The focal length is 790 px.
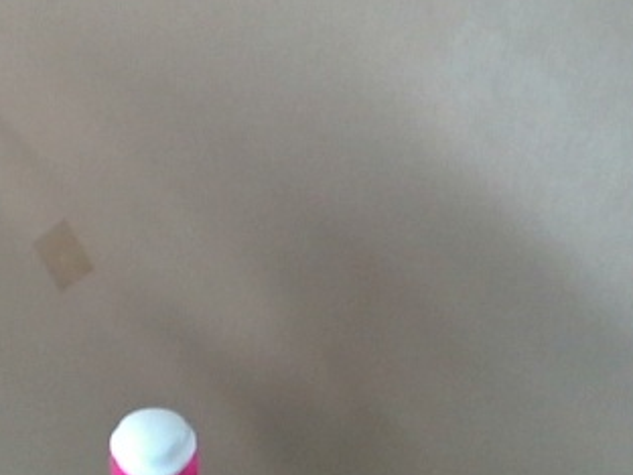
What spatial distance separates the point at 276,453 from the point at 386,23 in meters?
0.203

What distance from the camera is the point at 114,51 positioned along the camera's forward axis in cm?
36.8

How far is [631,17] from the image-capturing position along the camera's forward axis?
0.328 metres

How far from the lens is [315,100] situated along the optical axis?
35.3 cm

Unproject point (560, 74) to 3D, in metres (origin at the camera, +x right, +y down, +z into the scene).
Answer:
(0.098, -0.066, 0.335)

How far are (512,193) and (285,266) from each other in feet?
0.339

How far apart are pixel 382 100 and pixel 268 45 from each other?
0.186 ft

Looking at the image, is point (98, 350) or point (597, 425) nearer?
point (597, 425)

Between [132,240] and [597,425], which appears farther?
[132,240]

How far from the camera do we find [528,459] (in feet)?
1.156

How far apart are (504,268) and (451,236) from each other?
0.084 feet

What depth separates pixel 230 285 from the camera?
36.9 cm

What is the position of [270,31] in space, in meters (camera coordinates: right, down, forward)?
(-0.021, -0.092, 0.354)

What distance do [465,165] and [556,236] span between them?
1.87 inches

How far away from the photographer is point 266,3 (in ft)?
1.158

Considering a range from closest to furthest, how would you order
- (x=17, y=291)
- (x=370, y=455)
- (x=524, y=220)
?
(x=524, y=220) → (x=370, y=455) → (x=17, y=291)

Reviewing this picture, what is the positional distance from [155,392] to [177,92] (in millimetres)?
147

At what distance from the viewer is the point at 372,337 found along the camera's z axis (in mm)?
359

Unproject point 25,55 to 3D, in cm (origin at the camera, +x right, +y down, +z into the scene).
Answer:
(-14.4, -9.0, 37.6)

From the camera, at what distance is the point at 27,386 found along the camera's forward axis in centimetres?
39.4

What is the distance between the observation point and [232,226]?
0.366 meters

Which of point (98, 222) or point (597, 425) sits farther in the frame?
point (98, 222)

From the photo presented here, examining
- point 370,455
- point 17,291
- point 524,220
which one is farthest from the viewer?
point 17,291
